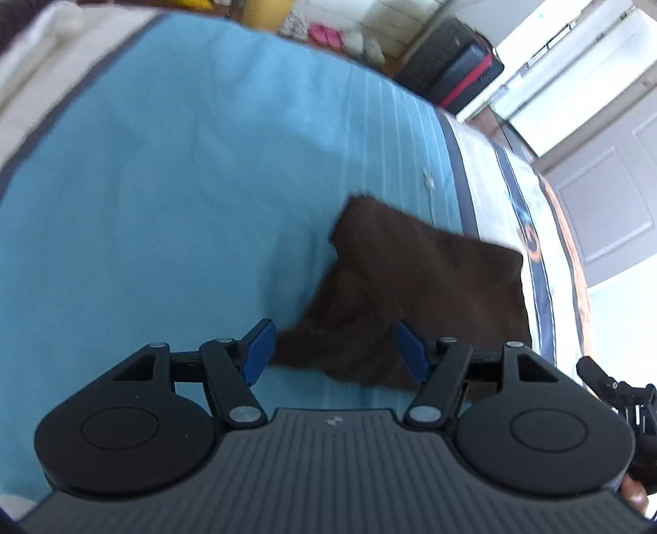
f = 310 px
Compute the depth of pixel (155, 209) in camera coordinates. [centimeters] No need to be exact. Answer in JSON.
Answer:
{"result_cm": 20}
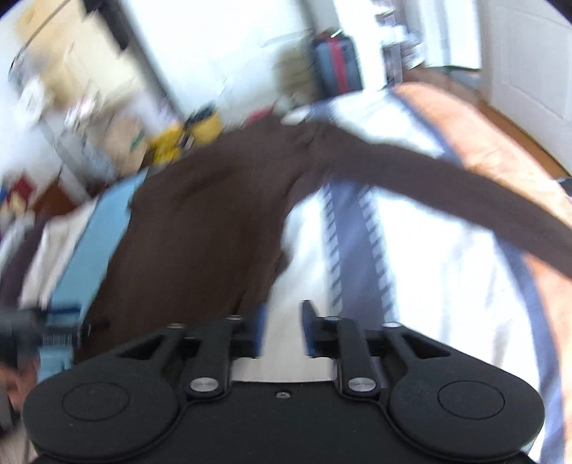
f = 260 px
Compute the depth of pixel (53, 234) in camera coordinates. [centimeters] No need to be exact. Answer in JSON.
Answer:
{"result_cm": 56}
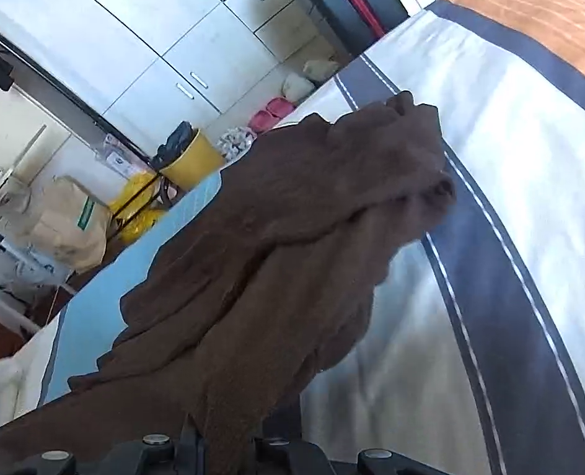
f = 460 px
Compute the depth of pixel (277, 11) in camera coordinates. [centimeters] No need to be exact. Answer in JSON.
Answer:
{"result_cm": 188}
